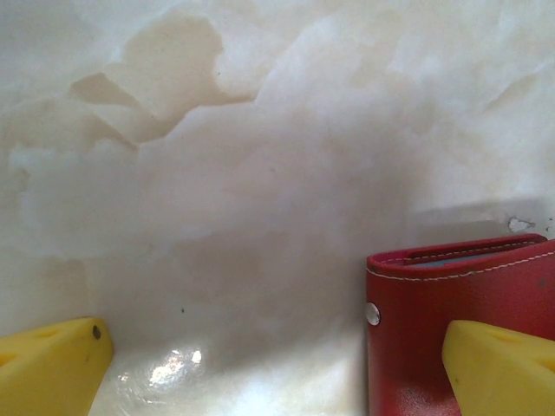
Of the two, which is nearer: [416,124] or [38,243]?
[38,243]

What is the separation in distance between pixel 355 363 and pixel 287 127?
0.08 metres

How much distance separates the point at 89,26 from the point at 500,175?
0.440ft

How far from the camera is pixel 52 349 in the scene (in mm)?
73

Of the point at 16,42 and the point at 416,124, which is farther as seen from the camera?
the point at 416,124

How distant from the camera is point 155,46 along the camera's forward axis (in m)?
0.09

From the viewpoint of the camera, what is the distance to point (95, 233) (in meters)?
0.09

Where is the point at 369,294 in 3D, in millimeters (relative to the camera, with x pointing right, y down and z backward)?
(30, 25, -104)

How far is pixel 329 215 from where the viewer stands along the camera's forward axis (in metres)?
0.10

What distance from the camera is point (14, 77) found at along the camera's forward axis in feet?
0.27

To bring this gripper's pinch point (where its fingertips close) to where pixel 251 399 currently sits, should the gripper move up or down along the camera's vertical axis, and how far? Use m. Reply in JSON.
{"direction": "down", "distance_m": 0.025}

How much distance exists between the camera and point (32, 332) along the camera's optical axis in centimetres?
8.0

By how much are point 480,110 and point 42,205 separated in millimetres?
135

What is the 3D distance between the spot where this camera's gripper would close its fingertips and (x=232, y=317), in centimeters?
1.5

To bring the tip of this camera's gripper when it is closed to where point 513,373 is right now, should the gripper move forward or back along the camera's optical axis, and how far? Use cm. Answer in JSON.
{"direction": "back", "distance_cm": 2.6}

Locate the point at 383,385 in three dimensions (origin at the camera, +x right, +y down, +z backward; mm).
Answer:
(34, 54, -104)

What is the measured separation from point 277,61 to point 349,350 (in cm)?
9.3

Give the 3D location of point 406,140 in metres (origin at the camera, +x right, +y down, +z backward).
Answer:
(0.043, -0.022, -0.108)

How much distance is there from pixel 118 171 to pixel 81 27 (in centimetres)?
3.6

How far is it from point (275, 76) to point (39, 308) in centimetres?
8.9

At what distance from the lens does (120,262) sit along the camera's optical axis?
0.09 meters

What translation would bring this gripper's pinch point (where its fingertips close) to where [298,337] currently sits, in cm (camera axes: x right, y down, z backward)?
(0.8, 0.6, -1.4)

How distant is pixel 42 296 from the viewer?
8.9 cm

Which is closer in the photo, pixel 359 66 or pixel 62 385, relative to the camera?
pixel 62 385

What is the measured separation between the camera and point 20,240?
0.282 ft
